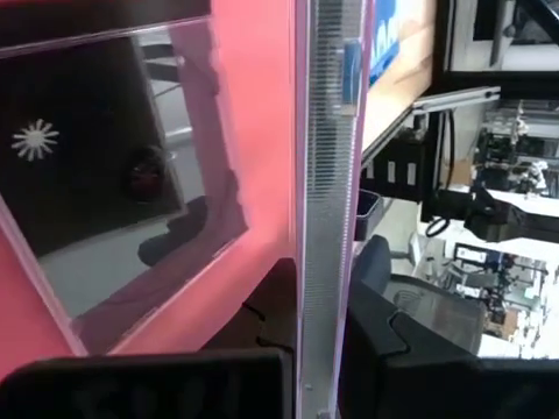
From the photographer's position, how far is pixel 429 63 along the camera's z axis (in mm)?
609

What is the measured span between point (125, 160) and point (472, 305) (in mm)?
2393

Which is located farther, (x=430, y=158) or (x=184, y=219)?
(x=430, y=158)

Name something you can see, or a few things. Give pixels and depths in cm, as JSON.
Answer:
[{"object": "dark jewel case", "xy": [104, 175], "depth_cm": 16.3}]

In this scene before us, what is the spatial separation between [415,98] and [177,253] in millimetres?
493

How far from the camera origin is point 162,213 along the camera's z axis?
0.637 feet

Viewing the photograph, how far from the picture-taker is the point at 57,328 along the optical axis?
15.9cm

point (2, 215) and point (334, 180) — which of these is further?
point (2, 215)

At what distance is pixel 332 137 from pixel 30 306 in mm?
145

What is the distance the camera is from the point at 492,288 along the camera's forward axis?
4.754m

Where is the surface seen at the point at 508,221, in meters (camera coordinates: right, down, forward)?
(0.417, 0.022, 0.682)

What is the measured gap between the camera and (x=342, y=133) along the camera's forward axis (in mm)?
65

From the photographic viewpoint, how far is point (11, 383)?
0.035 meters

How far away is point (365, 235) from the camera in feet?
1.075

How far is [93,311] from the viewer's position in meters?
0.170

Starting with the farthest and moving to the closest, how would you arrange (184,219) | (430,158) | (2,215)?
(430,158) → (184,219) → (2,215)

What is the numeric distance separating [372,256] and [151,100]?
78.32 inches

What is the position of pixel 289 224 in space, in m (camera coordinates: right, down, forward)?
(0.008, 0.012, 0.320)
